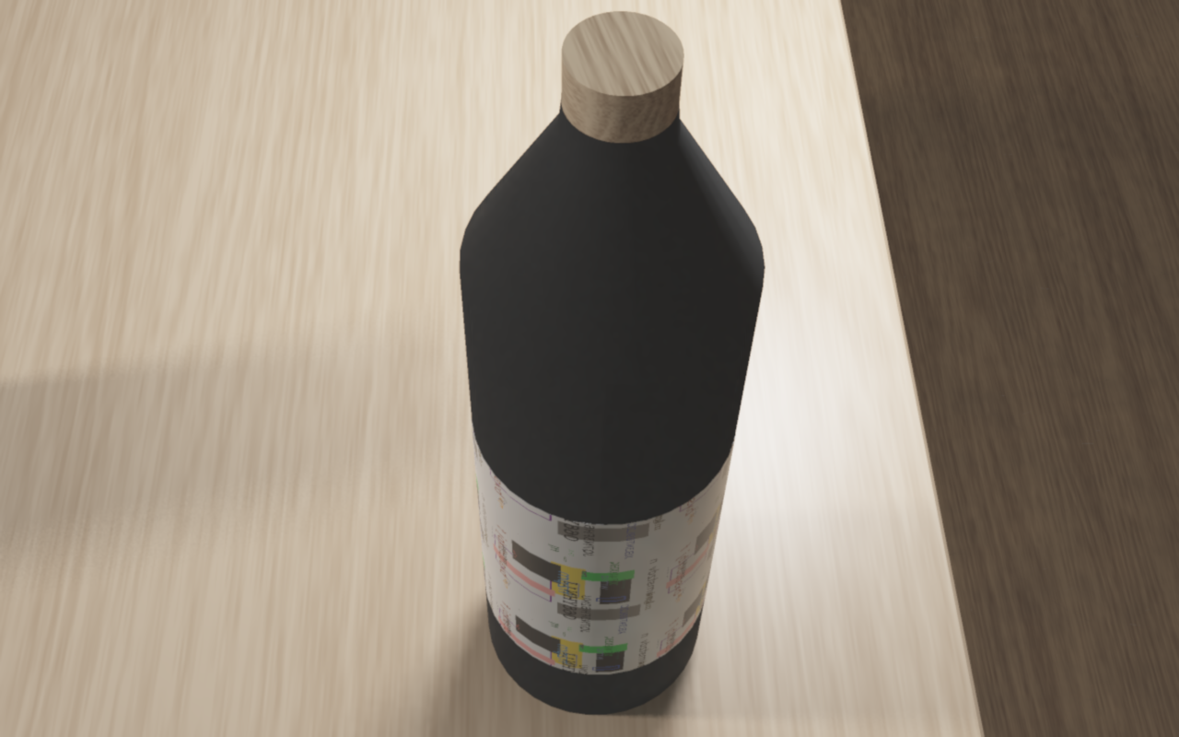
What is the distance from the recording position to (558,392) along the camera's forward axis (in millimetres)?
404

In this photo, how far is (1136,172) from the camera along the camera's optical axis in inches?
75.19

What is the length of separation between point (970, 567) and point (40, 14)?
1.118m

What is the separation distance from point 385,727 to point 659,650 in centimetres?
11.7

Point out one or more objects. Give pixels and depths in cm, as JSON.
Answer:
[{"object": "bottle", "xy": [606, 375], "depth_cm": 39.4}]

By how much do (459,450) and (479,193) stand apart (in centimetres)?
15.4

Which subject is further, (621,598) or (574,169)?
(621,598)

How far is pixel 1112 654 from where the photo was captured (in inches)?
59.65

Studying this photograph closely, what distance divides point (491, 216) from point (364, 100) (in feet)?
1.315

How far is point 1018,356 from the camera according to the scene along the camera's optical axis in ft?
5.687

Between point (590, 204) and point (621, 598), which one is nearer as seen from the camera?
point (590, 204)

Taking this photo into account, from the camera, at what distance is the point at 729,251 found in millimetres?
398

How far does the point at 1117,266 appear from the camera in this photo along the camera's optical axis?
1817 millimetres

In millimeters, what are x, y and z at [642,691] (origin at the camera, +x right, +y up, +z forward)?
(21, -127, 576)

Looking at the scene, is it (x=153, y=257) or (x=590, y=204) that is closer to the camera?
(x=590, y=204)

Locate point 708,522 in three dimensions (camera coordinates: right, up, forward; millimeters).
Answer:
(40, -52, 496)

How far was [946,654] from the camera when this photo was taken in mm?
603

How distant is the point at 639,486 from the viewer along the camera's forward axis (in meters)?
0.442
